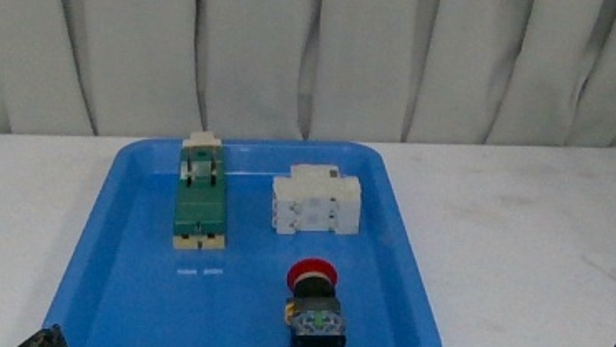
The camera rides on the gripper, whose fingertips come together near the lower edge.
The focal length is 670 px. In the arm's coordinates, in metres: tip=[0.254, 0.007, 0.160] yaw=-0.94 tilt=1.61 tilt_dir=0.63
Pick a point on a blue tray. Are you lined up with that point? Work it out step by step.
Blue tray: at (146, 311)
Where the gripper would land if it went straight down: below the image
Gap right in the image ~ -0.092 m
Gap up in the image ~ 0.318 m
Image right, in the arm's axes = (cos(yaw), sin(yaw)) = (cos(-0.94), sin(-0.94)) = (0.590, -0.808)
Image up, in the arm's axes = (-sin(yaw), cos(yaw)) = (0.808, 0.590)
Move = gap right * image right + gap up * image up = -0.092 * (0.590, -0.808) + 0.318 * (0.808, 0.590) = (0.203, 0.262) m
Goal = tip + move = (0.254, 0.007) + (0.203, 0.262) = (0.457, 0.269) m
Length of the move = sqrt(0.203**2 + 0.262**2) = 0.331 m
Lined up (within 0.02 m)? 0.331 >= 0.02, so no
